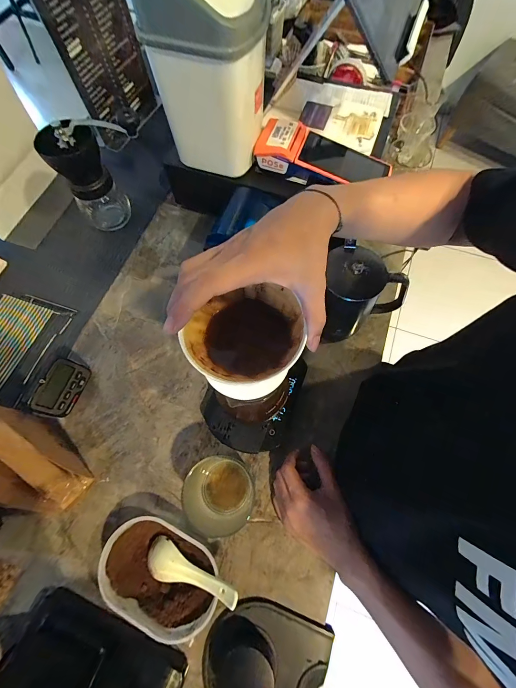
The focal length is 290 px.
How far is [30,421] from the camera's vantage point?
0.394 m

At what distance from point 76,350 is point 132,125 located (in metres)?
0.356

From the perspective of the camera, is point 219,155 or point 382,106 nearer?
point 219,155

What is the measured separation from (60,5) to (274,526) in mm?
894

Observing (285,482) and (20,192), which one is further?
(20,192)

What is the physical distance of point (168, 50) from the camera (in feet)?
1.107

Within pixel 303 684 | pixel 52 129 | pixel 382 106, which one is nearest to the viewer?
pixel 303 684

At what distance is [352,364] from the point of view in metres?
0.474

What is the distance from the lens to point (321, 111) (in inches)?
20.08

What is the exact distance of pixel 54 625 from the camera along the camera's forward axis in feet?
1.127

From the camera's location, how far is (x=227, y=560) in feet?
1.246

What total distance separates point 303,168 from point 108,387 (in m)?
0.462

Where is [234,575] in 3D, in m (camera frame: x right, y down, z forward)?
(-0.030, 0.300, 0.375)

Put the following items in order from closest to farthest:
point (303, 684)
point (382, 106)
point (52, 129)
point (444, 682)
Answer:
1. point (444, 682)
2. point (303, 684)
3. point (52, 129)
4. point (382, 106)

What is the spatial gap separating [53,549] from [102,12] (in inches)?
35.89

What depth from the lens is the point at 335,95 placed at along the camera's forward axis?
54.1 cm

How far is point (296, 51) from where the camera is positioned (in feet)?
1.564

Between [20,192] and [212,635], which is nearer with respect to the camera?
[212,635]

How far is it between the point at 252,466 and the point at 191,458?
0.297 ft

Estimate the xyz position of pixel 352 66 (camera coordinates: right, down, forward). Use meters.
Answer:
(0.195, -0.575, 0.598)

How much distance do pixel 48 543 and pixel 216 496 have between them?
0.230 m

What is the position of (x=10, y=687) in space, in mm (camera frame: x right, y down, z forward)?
(-242, 336, 282)

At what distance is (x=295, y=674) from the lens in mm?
340
